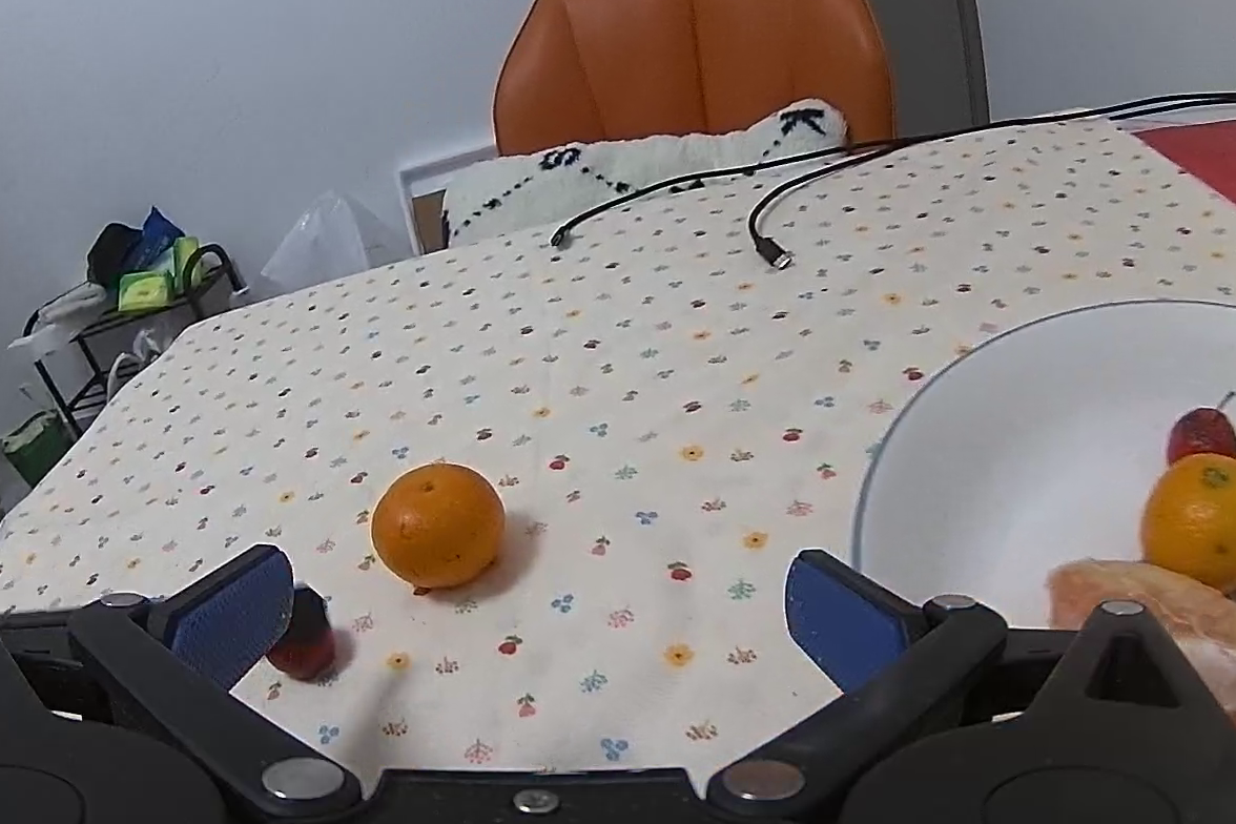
### The red fruit at pixel (1198, 432): which way does the orange at pixel (439, 517) have to move to get there, right or left?
Right.

### Is the orange at pixel (439, 517) less than 3 cm wide?
No.

### Considering only horizontal position, should the white plate at pixel (1024, 460) be moved right or left to be centred in the frame?
Left.

